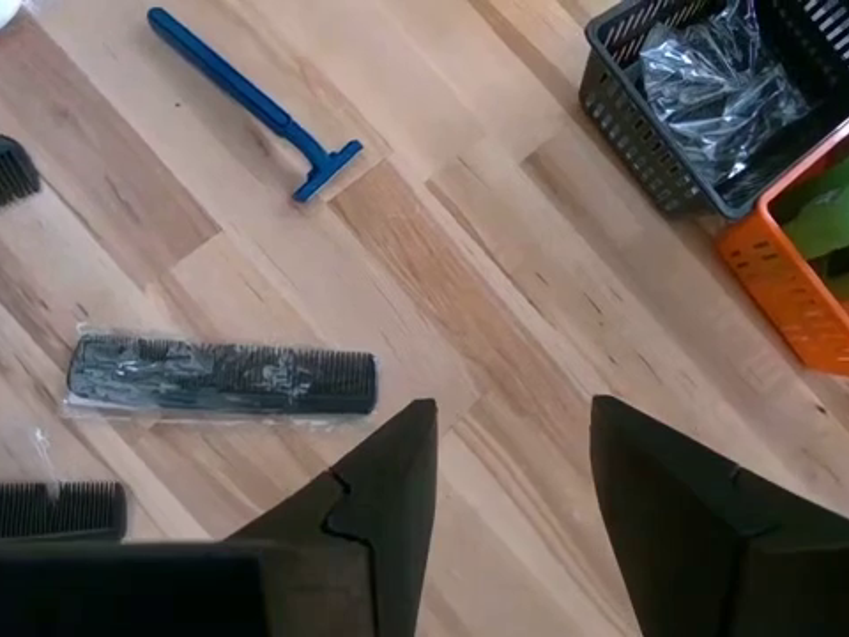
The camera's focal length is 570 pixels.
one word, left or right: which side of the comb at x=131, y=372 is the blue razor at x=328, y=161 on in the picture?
right

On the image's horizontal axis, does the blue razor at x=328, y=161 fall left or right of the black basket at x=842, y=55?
left

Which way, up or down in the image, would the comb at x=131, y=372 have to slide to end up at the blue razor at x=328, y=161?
up

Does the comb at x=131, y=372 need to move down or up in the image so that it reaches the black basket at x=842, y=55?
up

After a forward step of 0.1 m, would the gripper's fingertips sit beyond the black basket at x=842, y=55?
No.

